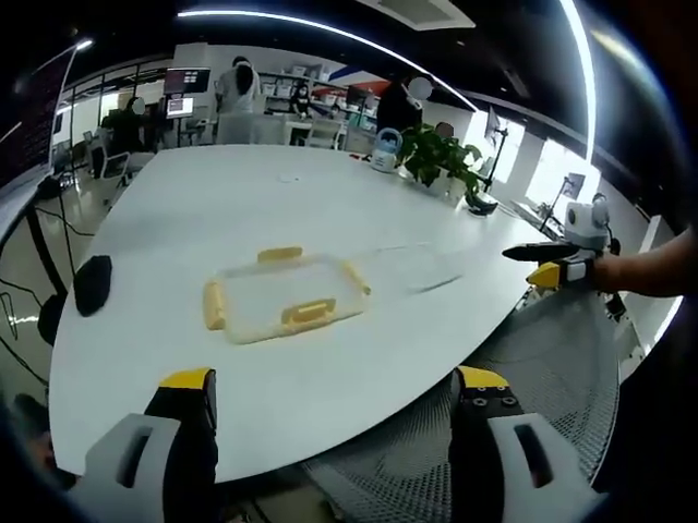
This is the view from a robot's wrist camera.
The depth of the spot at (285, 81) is 142.1in.
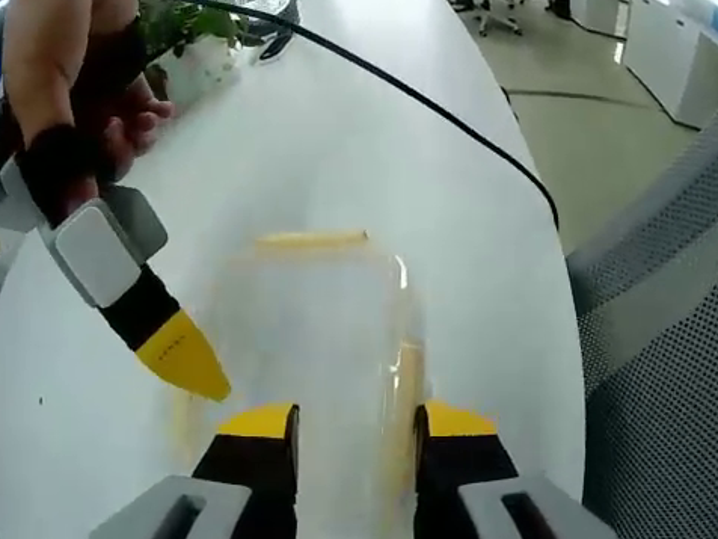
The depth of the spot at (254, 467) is 2.7in.
